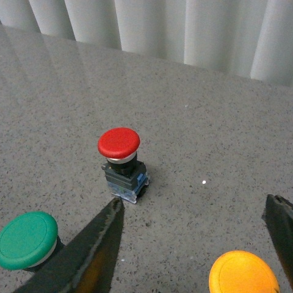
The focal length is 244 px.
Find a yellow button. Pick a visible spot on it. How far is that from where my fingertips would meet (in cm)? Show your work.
Where the fingertips would meet: at (185, 204), depth ≈ 10.0 cm
Yellow button: at (243, 274), depth ≈ 14.0 cm
Forward = object depth - fingertip depth = 14.0 - 10.0 = 4.0 cm
Right of the fingertips ≈ 3.7 cm
Down from the fingertips ≈ 5.1 cm
Distance = sqrt(forward^2 + right^2 + down^2) = sqrt(4.0^2 + 3.7^2 + 5.1^2) = 7.5 cm
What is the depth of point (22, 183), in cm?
28.7
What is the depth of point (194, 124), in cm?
36.3
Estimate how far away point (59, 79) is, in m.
0.465
